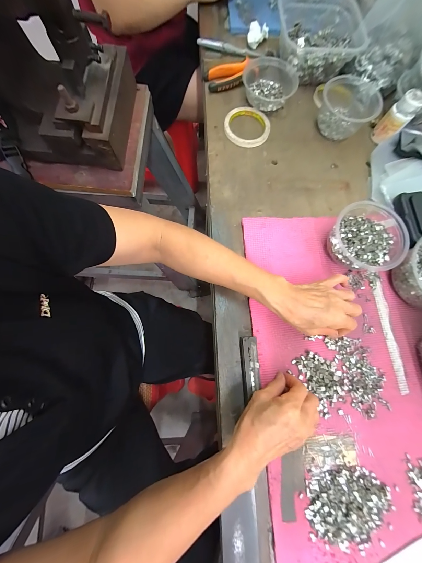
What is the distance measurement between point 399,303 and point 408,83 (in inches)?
17.18

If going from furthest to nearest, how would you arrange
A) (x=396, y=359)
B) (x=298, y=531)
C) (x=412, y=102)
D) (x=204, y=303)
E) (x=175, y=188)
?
(x=204, y=303)
(x=175, y=188)
(x=412, y=102)
(x=396, y=359)
(x=298, y=531)

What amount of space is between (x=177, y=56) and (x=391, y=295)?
0.95 m

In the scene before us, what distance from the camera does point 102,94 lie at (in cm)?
38.5

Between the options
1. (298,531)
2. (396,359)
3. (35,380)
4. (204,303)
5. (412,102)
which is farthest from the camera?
(204,303)

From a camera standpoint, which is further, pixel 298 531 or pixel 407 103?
pixel 407 103

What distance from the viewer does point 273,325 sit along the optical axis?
347mm

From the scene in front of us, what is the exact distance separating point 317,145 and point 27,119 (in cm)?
59.3

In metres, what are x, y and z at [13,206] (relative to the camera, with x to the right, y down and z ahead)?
(-0.161, -0.061, 0.169)

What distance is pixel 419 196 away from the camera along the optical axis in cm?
39.1

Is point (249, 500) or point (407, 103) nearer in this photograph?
point (249, 500)

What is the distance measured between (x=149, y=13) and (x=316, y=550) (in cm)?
108.2

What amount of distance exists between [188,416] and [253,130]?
1074 mm

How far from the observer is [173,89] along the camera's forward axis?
73.3 cm

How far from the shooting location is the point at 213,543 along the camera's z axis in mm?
428

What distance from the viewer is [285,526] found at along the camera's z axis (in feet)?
0.93

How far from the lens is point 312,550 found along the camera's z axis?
0.910ft

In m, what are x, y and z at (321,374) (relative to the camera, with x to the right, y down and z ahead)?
(0.174, 0.146, 0.326)

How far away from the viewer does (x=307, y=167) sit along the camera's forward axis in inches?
17.27

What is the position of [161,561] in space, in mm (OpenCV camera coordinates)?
(-54, 305, 227)

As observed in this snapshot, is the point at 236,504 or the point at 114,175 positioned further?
the point at 114,175

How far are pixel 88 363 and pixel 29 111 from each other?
1.587 feet

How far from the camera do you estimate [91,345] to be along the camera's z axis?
0.28m
